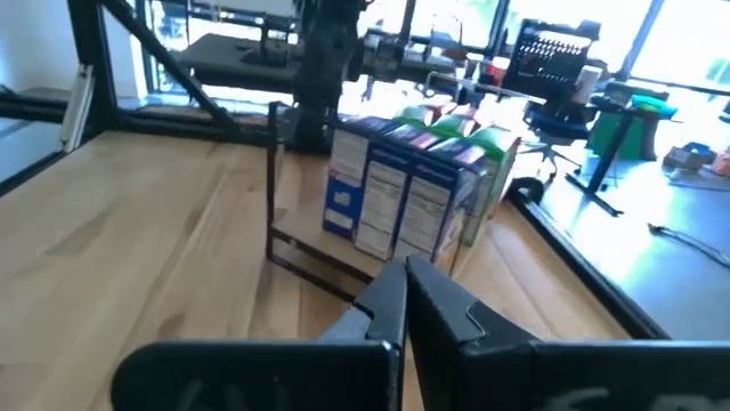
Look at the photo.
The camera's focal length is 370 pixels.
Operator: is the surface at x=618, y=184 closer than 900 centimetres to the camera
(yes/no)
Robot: Yes
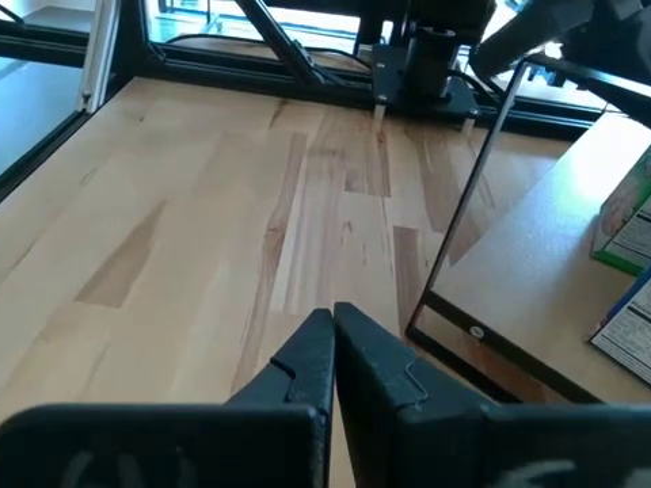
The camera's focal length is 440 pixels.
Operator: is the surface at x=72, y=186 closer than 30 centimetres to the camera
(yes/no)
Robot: No
